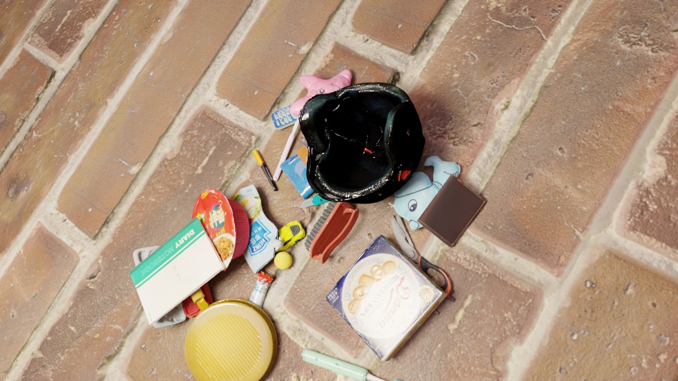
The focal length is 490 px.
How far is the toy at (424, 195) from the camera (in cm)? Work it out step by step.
Edge pixels: (455, 162), (409, 228)
Real size parallel to the image plane ≈ 17.1 cm
Size in the image = √((455 - 409)² + (228 - 162)²) = 80 px
Distance from the camera = focal length × real size / size in the image = 490 × 17.1 / 80 = 104.7 cm
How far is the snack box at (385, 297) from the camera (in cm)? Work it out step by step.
Edge pixels: (417, 265), (355, 332)
Real size parallel to the image plane ≈ 18.5 cm
Size in the image = √((417 - 355)² + (332 - 265)²) = 91 px
Distance from the camera = focal length × real size / size in the image = 490 × 18.5 / 91 = 99.6 cm
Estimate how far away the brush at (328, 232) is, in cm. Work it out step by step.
Edge pixels: (349, 203), (312, 258)
Real size parallel to the image plane ≈ 14.6 cm
Size in the image = √((349 - 312)² + (258 - 203)²) = 66 px
Distance from the camera = focal length × real size / size in the image = 490 × 14.6 / 66 = 108.4 cm
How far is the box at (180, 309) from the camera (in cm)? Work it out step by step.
Edge pixels: (155, 245), (178, 324)
Real size parallel to the image plane ≈ 19.5 cm
Size in the image = √((178 - 155)² + (324 - 245)²) = 82 px
Distance from the camera = focal length × real size / size in the image = 490 × 19.5 / 82 = 116.5 cm
